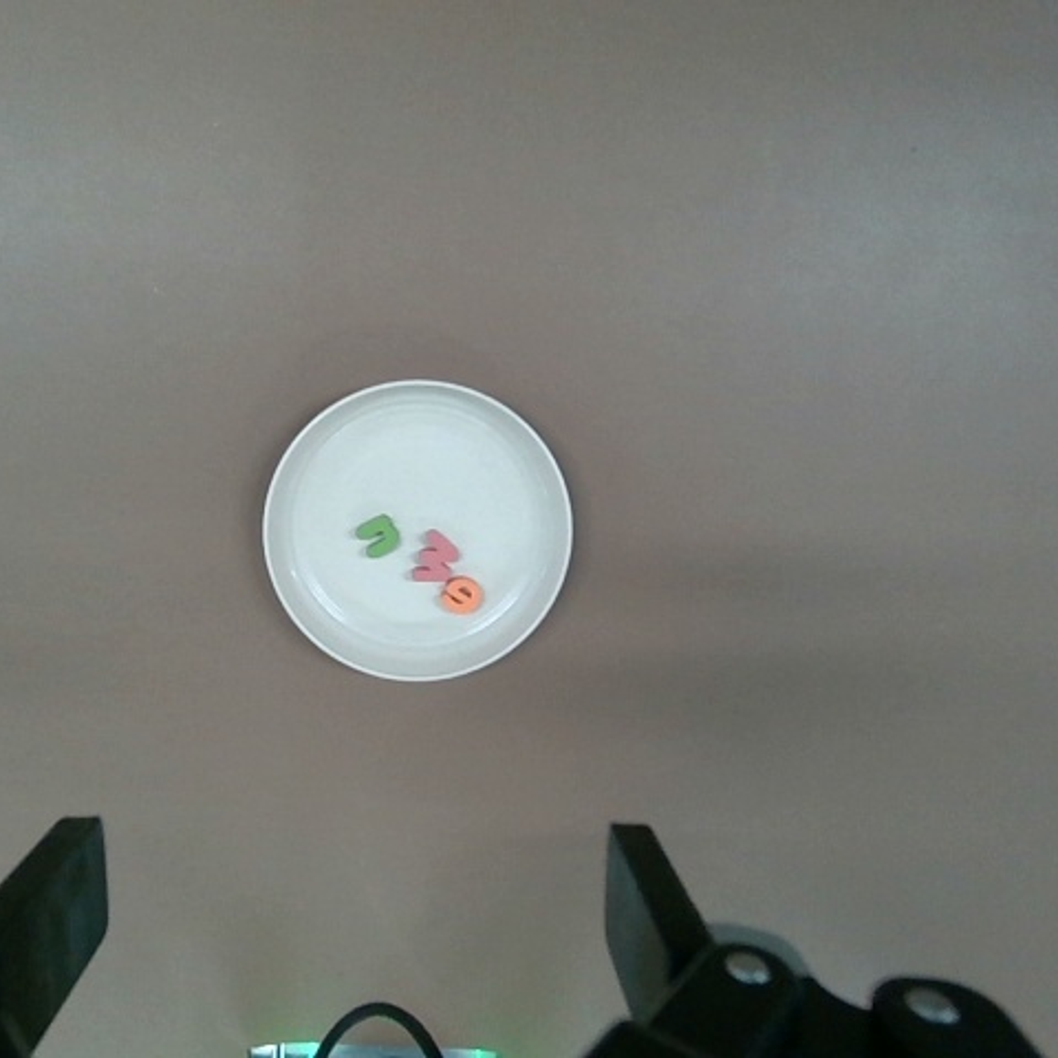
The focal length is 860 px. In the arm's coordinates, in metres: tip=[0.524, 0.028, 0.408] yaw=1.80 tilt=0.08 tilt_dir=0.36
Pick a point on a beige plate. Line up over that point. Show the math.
Beige plate: at (349, 466)
Going straight down, the gripper lands at: (390, 504)
Offset right in the image ≈ -0.027 m
Offset up in the image ≈ 0.026 m
Image right, in the arm's axes = (cos(yaw), sin(yaw)) = (cos(1.80), sin(1.80)) = (-0.227, 0.974)
Image up, in the arm's axes = (-sin(yaw), cos(yaw)) = (-0.974, -0.227)
Move = offset right × image right + offset up × image up = -0.027 × (-0.227, 0.974) + 0.026 × (-0.974, -0.227) = (-0.019, -0.032) m
Goal = tip + move = (0.524, 0.028) + (-0.019, -0.032) = (0.505, -0.004) m
Distance to move = √((-0.019)² + (-0.032)²) = 0.037 m
Lined up before moving (within 0.02 m)? 0.037 ≥ 0.02, so no
